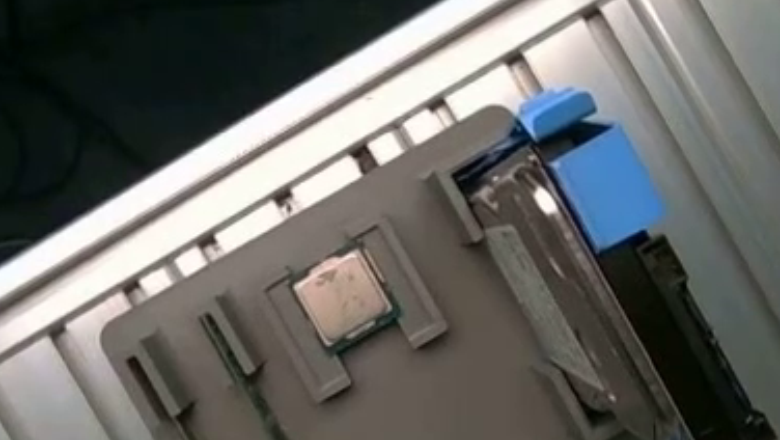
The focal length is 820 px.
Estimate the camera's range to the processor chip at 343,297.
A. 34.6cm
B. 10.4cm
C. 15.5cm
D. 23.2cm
A
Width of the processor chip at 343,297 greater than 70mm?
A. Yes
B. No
B
